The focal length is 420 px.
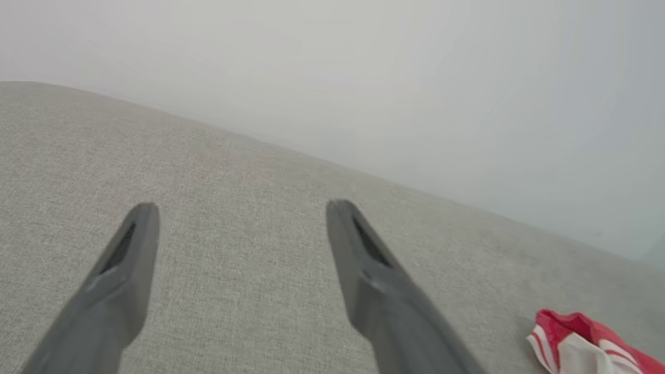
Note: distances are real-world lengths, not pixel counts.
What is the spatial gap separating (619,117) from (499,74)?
0.203 metres

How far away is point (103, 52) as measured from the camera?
1.737 ft

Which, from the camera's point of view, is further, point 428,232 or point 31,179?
point 428,232

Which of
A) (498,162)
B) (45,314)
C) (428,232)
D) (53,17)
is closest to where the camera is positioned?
(45,314)

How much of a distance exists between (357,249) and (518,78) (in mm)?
632

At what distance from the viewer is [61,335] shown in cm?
6.0

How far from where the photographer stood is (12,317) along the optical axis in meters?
0.190

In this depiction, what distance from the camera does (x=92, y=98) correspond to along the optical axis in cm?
41.0

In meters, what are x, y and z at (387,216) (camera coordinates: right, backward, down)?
(0.045, -0.382, 0.024)

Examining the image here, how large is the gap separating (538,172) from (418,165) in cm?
19.1

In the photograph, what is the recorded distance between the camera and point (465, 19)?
57.7cm

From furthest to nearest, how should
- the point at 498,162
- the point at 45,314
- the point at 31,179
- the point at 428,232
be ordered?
the point at 498,162
the point at 428,232
the point at 31,179
the point at 45,314

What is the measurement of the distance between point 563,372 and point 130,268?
295 mm

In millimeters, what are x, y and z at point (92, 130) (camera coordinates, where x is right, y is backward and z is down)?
(-219, -353, -51)

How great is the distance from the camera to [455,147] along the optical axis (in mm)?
688

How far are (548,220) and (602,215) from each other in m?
0.089

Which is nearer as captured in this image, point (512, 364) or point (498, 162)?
point (512, 364)

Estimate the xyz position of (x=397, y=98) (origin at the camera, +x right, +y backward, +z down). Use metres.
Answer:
(0.091, -0.630, -0.128)

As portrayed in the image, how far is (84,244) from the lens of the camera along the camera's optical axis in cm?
24.1

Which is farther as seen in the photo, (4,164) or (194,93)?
(194,93)

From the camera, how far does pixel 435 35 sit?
58.6 centimetres

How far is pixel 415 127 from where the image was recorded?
0.660 m

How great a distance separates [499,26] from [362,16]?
180 millimetres
